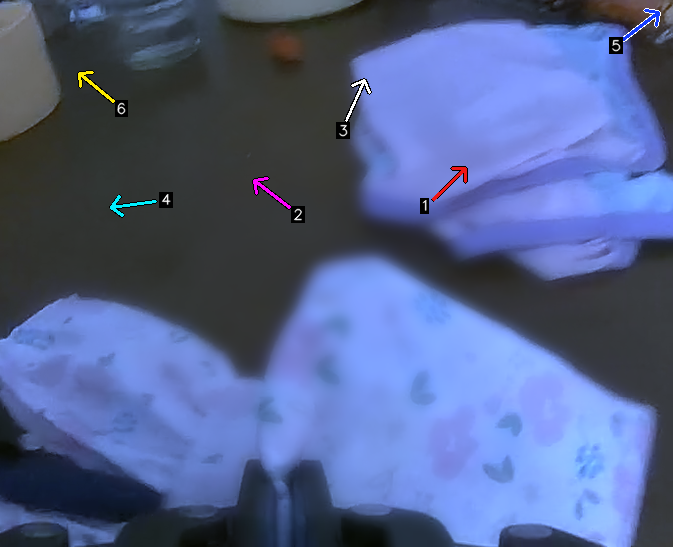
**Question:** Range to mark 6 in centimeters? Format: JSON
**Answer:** {"value_cm": 56.4}

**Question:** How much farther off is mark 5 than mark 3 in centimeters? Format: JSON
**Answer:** {"value_cm": 6.8}

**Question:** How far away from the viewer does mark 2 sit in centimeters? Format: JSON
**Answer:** {"value_cm": 40.4}

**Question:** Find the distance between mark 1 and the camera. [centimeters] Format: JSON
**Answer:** {"value_cm": 35.1}

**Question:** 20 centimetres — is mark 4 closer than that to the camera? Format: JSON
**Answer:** {"value": false}

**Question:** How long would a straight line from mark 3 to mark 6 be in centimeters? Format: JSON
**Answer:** {"value_cm": 27.3}

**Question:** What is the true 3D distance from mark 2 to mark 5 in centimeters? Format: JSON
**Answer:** {"value_cm": 33.5}

